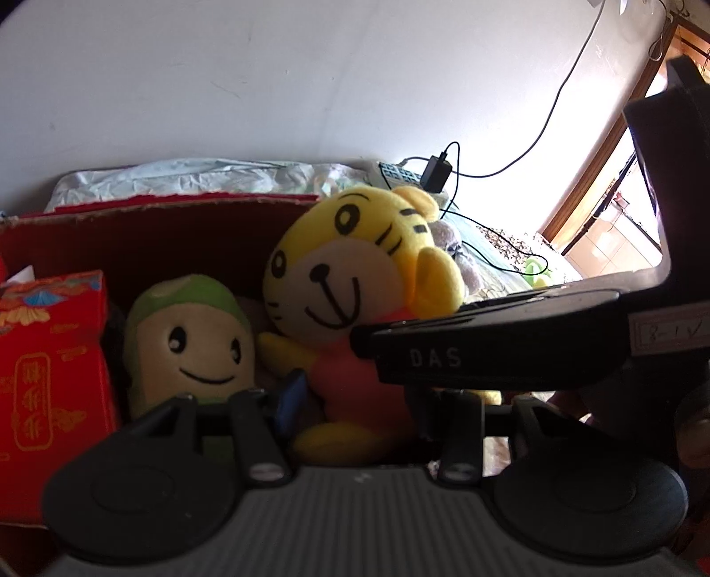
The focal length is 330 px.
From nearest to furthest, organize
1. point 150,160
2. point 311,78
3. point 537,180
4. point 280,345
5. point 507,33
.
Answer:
point 280,345, point 150,160, point 311,78, point 507,33, point 537,180

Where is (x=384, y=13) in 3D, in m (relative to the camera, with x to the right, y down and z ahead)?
(0.031, -0.480, 0.410)

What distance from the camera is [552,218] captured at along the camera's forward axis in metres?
1.36

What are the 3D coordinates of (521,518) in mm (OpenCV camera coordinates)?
(28, 40, 44)

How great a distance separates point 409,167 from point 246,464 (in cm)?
71.4

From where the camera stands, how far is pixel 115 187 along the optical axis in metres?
0.34

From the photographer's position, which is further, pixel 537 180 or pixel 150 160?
pixel 537 180

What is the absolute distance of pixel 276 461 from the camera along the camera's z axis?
0.06 m

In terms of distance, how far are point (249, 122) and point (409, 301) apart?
0.46m

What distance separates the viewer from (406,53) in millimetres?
493

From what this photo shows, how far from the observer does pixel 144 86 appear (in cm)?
32.4

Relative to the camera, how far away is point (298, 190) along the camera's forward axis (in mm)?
497

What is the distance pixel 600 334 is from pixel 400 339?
0.06 m

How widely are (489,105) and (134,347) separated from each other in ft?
2.80

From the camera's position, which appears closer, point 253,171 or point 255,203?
point 255,203

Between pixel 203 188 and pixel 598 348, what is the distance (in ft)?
1.58

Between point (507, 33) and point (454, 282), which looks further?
point (507, 33)

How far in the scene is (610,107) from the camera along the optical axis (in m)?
0.90

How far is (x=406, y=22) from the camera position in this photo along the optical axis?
0.44 metres

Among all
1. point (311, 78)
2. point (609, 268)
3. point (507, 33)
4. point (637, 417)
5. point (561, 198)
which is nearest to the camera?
point (637, 417)

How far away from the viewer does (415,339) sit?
104 millimetres

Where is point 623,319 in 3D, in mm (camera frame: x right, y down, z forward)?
(65, 6, 65)

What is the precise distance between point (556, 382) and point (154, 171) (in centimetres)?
52.1
